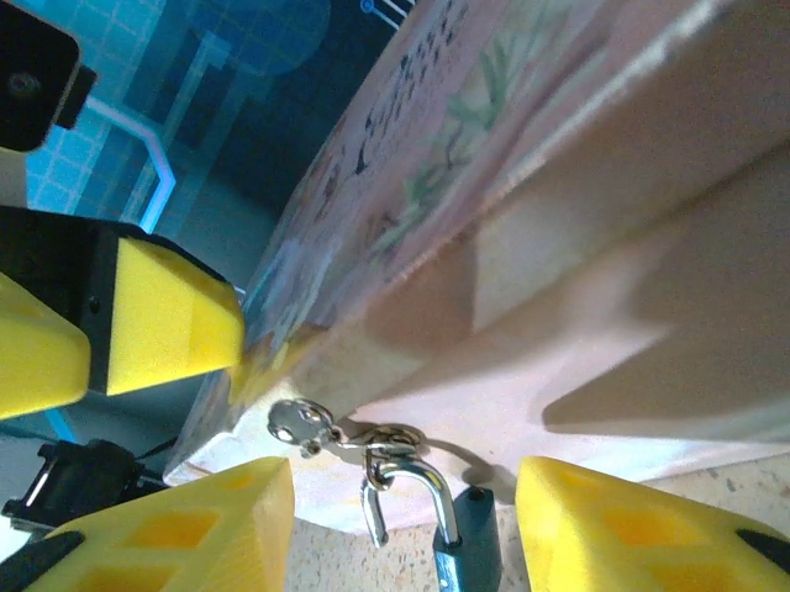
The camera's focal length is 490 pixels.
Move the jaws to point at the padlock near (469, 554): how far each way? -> 1 centimeter to the right, 3 centimeters down.
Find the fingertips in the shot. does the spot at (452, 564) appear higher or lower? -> The spot at (452, 564) is lower in the shot.
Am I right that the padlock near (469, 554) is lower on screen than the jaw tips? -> Yes.
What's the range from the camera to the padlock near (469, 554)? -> Around 11 centimeters.
